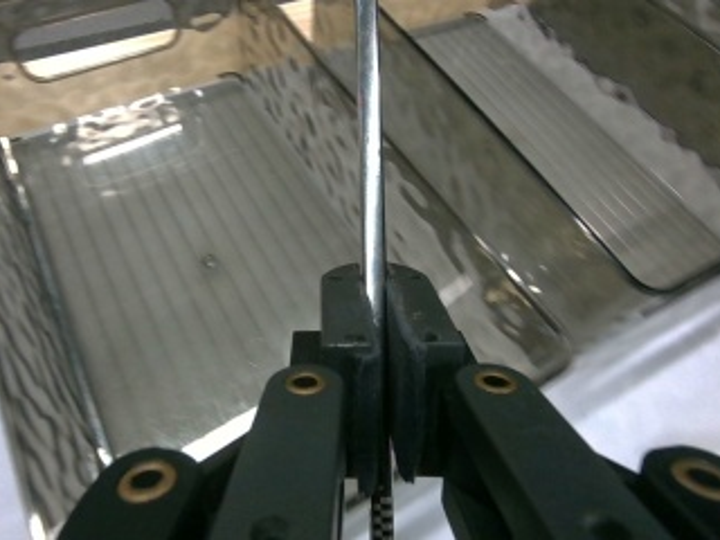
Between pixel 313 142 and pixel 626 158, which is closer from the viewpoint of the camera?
pixel 313 142

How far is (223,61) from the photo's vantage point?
0.303 m

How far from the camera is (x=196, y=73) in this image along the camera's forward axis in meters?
0.301

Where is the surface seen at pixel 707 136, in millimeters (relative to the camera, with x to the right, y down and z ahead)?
(190, -73, 277)

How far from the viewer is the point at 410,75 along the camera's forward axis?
0.241m

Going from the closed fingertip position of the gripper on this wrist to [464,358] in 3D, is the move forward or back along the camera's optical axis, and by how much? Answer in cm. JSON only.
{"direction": "back", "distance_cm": 3.5}

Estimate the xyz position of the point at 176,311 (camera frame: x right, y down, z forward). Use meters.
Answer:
(-0.086, 0.019, 0.223)

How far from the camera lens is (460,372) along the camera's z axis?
7.4 cm

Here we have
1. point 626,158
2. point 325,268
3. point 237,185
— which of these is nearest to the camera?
point 325,268

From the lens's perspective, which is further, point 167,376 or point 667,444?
point 667,444

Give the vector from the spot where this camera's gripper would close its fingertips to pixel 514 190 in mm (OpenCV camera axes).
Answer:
(61, -41, 92)

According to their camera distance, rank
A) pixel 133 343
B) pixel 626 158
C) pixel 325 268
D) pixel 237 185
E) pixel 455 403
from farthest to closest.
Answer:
pixel 626 158 → pixel 237 185 → pixel 325 268 → pixel 133 343 → pixel 455 403

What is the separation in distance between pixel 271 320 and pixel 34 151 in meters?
0.170

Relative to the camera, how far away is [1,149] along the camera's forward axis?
0.255 m

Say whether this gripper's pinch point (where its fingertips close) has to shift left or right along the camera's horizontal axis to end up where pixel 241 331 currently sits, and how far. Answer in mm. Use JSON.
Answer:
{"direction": "left", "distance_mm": 57}

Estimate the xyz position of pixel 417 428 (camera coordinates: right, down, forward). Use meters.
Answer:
(0.009, 0.025, 0.079)

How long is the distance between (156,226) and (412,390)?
0.677ft

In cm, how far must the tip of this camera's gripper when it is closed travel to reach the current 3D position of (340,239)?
14.4

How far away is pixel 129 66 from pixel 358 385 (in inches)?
10.79

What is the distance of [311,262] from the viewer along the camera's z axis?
0.807 ft

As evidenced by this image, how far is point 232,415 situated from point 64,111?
0.205 meters

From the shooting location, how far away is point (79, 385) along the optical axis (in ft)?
0.653

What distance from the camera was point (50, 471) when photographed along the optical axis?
13.1 centimetres

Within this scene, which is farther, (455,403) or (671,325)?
(671,325)

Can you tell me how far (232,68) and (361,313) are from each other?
271 millimetres

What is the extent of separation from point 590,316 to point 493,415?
148mm

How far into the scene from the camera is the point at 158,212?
0.250 metres
